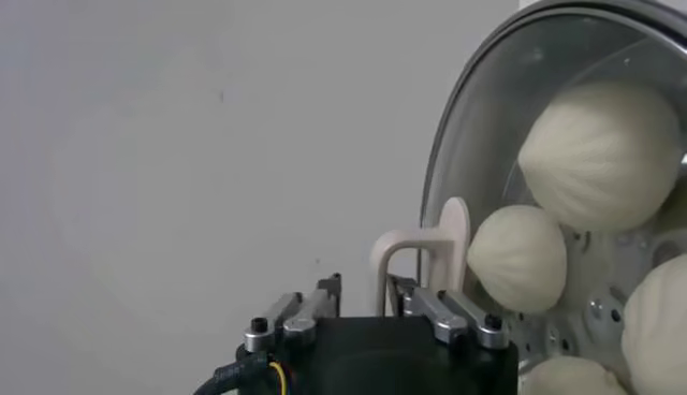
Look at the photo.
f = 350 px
pixel column 164, row 352 distance from viewpoint ... 52 centimeters
farther-by pixel column 581, row 263 vs pixel column 608, row 194 ... 6 centimeters
depth to pixel column 356, row 189 ... 50 centimeters
true distance pixel column 608, row 194 to pixel column 581, row 263 ... 8 centimeters
